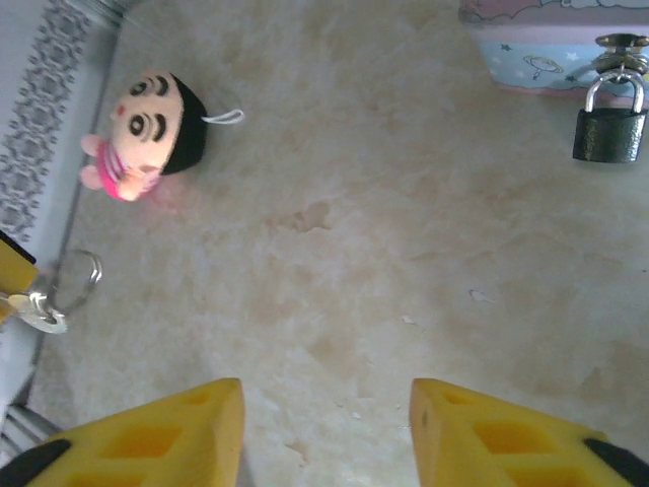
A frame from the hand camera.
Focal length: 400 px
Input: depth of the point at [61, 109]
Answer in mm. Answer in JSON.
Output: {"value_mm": 711}
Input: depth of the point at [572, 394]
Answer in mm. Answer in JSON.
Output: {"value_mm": 221}
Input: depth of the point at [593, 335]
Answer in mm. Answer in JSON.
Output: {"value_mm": 221}
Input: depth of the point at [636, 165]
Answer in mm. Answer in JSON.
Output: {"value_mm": 227}
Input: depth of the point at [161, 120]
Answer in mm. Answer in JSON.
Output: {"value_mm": 417}
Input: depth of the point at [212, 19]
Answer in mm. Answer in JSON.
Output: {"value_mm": 544}
